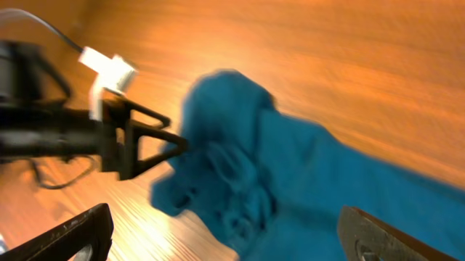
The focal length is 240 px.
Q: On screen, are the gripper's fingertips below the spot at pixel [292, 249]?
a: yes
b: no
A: b
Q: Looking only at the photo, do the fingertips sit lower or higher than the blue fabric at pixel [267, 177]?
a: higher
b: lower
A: b
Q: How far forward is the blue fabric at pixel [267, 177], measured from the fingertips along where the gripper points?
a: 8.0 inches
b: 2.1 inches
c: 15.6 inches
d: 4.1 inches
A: a
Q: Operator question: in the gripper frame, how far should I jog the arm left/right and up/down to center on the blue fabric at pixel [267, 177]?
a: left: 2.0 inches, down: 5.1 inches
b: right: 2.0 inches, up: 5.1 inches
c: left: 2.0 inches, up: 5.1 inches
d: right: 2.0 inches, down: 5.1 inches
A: d
